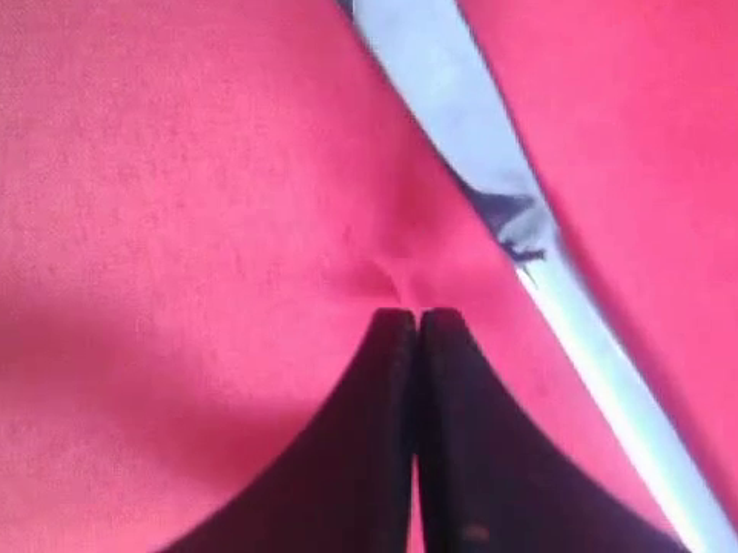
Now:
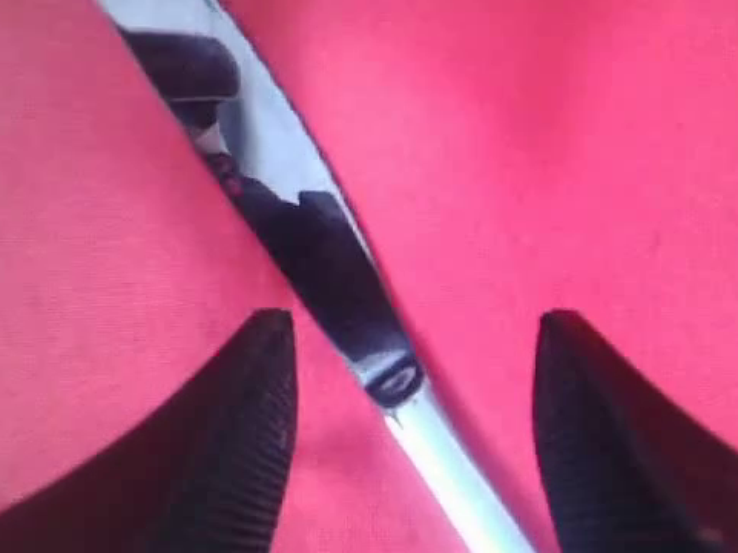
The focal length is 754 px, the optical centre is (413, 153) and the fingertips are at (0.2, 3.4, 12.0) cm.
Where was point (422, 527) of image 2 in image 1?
[552, 380]
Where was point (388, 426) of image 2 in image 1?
[520, 279]
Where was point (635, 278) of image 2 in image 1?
out of view
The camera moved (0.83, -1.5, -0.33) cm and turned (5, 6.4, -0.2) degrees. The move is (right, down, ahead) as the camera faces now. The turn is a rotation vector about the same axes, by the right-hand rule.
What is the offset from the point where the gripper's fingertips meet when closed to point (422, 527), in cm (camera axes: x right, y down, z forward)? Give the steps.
Same point in image 1: (552, 380)
Lens distortion: small
Without the rotation = (552, 380) rotated by (-5, -6.4, 0.2) degrees = (468, 450)
Shift in y = 450 - 527 = -77 px
Pixels from centre = 450 - 153 = 297 px
Depth = (focal length * move down - pixels from centre * move ahead) / shift = (754 * (-1.5) - 297 * (-0.33)) / (-77) = (-1131 - (-98.01)) / (-77) = -1032.99 / (-77) = 13.4 cm
Right of the camera = (x - centre x) * depth / focal length = (422 - 413) * 13.4 / 754 = 0.2 cm
Down from the camera = (y - centre y) * depth / focal length = (527 - 153) * 13.4 / 754 = 6.6 cm
From the fingertips = (right, down, depth) - fingertips = (0.2, 6.6, 13.4) - (0.2, 3.4, 12.0) = (0.0, 3.2, 1.4) cm
Between the fingers? no
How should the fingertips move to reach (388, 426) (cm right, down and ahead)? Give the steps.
Same point in image 1: (520, 279)
Lens distortion: small
Without the rotation = (520, 279) rotated by (-5, -6.4, 0.2) degrees = (436, 347)
Shift in y = 347 - 426 = -79 px
Pixels from centre = 347 - 153 = 194 px
Depth = (focal length * move down - pixels from centre * move ahead) / shift = (754 * (-1.5) - 194 * (-0.33)) / (-79) = (-1131 - (-64.02)) / (-79) = -1066.98 / (-79) = 13.5 cm
Right of the camera = (x - centre x) * depth / focal length = (388 - 413) * 13.5 / 754 = -0.4 cm
Down from the camera = (y - centre y) * depth / focal length = (426 - 153) * 13.5 / 754 = 4.9 cm
From the fingertips = (right, down, depth) - fingertips = (-0.4, 4.9, 13.5) - (0.2, 3.4, 12.0) = (-0.6, 1.5, 1.5) cm
Between the fingers? no
